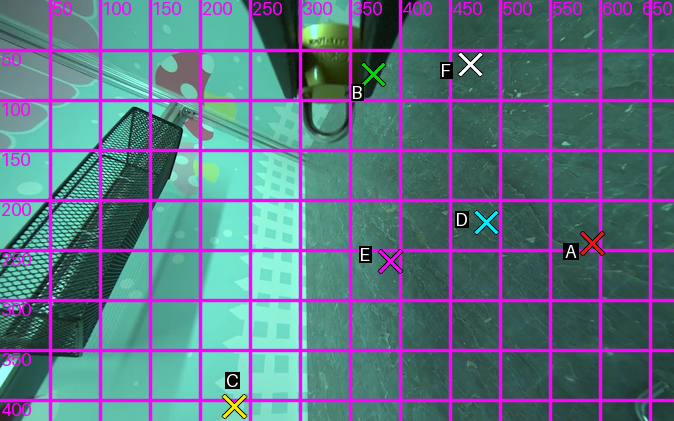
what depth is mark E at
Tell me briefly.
Close to 32.8 cm.

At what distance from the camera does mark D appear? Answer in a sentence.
I'd say 22.6 cm.

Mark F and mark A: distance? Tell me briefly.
Estimated: 23.8 cm.

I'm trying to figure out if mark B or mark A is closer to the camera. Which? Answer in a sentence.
The nearer one is mark B.

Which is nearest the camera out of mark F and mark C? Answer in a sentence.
That's mark F.

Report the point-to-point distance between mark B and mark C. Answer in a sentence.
It comes to 51.5 cm.

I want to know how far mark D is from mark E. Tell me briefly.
13.4 cm

